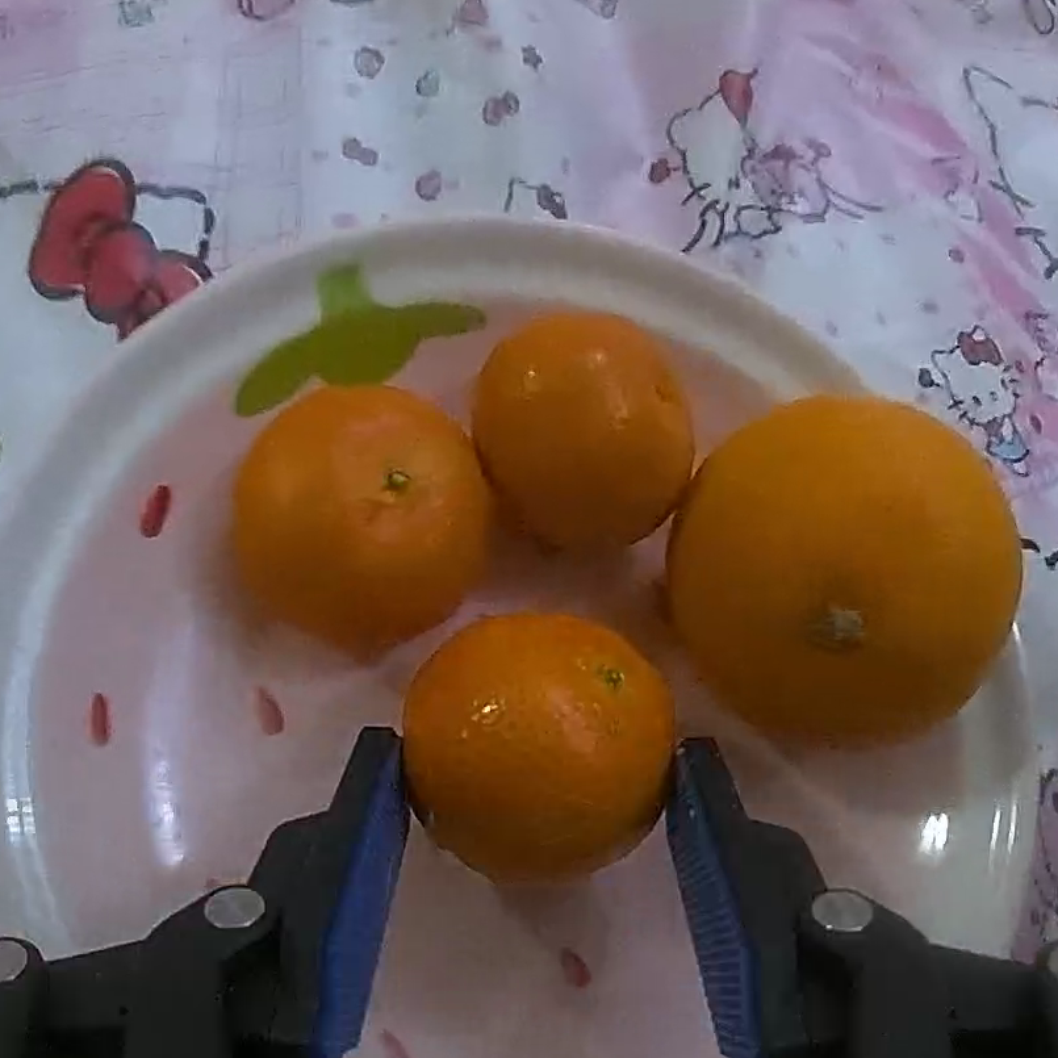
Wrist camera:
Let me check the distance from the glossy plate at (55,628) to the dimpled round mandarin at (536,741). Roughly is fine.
82 millimeters.
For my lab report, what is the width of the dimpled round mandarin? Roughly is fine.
39 millimeters.
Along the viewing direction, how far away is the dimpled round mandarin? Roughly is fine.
105 millimeters.
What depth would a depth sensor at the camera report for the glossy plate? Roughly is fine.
118 millimeters.
